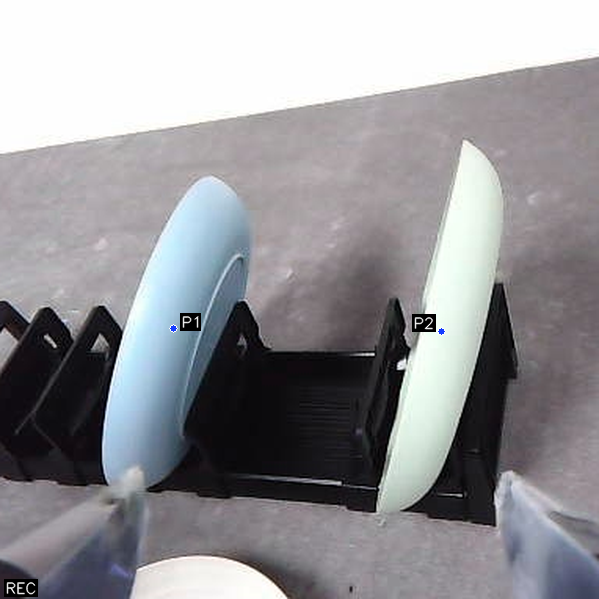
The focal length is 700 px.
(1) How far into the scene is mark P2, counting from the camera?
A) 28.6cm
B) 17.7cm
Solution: A
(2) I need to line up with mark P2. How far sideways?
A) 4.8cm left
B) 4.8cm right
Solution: B
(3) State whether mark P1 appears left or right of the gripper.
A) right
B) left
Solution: B
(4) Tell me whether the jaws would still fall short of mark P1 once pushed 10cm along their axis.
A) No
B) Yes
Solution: B
